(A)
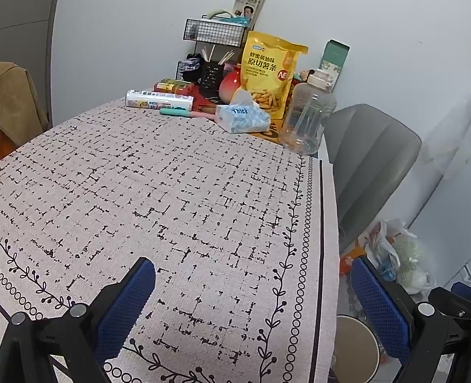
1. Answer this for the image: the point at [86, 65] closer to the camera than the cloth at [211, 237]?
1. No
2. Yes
1. No
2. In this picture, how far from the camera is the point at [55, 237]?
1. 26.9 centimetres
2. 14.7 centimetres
1. 26.9 centimetres
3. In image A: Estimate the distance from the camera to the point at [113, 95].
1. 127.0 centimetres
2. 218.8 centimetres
1. 127.0 centimetres
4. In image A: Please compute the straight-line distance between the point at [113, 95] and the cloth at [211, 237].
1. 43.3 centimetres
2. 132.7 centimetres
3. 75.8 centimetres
2. 132.7 centimetres
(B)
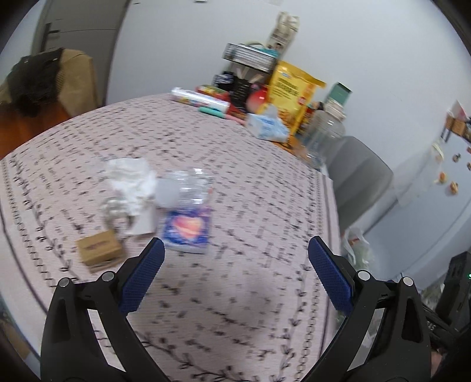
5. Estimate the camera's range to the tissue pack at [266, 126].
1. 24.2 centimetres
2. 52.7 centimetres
2. 52.7 centimetres
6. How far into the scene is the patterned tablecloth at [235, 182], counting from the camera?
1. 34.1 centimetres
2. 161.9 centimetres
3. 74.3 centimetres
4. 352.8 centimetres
1. 34.1 centimetres
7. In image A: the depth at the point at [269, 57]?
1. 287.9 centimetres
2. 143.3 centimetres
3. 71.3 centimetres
3. 71.3 centimetres
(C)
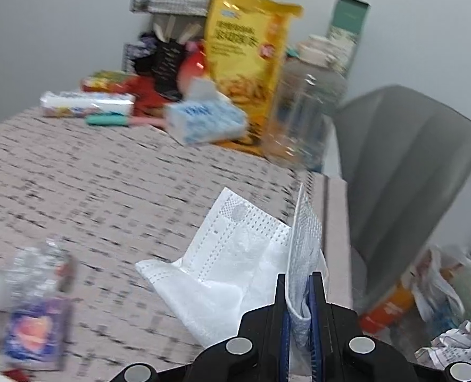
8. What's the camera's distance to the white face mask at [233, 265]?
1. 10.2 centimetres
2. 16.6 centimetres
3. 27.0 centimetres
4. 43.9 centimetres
2. 16.6 centimetres
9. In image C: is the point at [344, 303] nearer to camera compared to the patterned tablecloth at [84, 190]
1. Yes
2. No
1. Yes
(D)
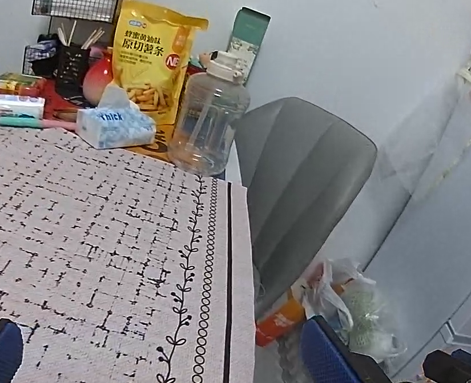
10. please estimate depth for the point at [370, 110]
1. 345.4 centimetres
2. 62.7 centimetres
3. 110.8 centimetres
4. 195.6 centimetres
3. 110.8 centimetres
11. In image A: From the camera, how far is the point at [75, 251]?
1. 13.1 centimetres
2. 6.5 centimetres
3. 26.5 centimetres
3. 26.5 centimetres
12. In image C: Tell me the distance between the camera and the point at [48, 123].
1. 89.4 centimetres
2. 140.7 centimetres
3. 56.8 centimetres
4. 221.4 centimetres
3. 56.8 centimetres
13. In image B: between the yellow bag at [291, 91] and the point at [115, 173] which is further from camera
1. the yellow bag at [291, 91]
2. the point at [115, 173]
1. the yellow bag at [291, 91]
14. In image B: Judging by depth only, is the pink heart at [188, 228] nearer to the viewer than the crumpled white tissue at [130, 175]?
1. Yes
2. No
2. No
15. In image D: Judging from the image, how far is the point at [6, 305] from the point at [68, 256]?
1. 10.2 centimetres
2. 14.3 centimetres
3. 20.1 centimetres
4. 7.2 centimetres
1. 10.2 centimetres
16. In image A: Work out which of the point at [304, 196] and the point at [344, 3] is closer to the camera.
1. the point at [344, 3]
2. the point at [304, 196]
2. the point at [304, 196]
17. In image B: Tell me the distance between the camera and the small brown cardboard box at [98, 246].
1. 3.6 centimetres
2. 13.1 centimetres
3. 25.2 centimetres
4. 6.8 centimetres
2. 13.1 centimetres
